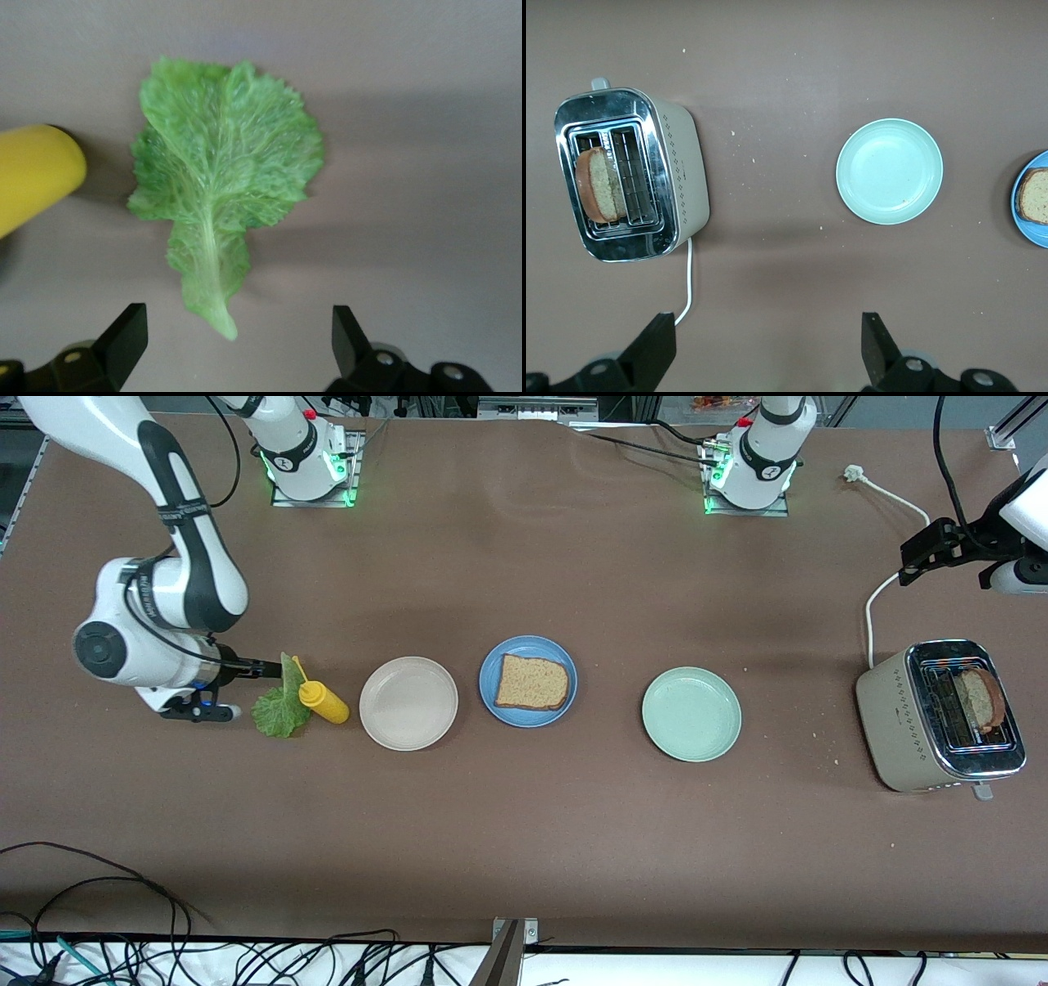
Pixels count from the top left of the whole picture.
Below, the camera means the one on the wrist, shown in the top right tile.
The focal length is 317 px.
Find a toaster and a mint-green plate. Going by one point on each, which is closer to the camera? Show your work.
Toaster: at (681, 184), depth ≈ 48.9 cm
Mint-green plate: at (888, 171), depth ≈ 60.2 cm
Compare the depths: 48.9 < 60.2
Answer: toaster
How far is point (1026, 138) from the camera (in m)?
0.590
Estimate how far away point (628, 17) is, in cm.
58.3
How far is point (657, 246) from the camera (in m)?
0.461
